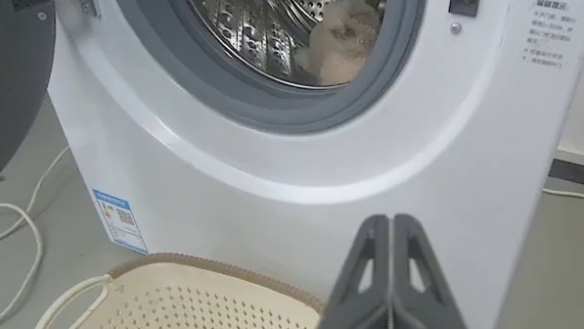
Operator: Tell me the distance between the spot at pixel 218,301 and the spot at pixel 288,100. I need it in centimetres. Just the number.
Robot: 27.1
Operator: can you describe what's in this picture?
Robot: a gripper is in front of a white front-loading washing machine with its door open and something pale and fluffy-looking in the drum, with a cream perforated basket on the floor below.
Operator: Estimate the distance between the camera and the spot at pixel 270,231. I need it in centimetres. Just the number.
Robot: 60.6
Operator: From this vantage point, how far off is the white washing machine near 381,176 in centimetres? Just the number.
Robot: 48.6
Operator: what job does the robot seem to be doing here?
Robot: probably loading or unloading the washer
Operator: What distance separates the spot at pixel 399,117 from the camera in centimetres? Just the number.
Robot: 44.7
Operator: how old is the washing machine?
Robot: i can't tell its age from the photo.
